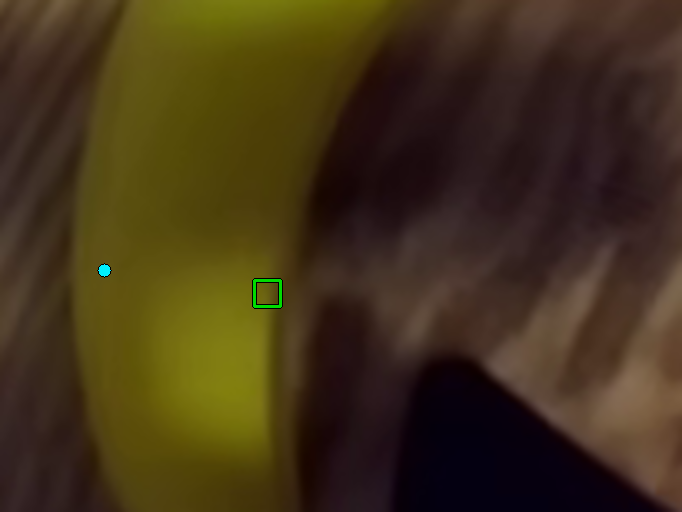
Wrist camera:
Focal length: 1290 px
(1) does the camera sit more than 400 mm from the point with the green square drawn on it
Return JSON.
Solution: {"estimate": false}
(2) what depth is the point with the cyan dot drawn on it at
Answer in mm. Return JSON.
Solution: {"estimate_mm": 187}
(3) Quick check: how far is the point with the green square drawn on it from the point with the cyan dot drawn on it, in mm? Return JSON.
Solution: {"estimate_mm": 24}
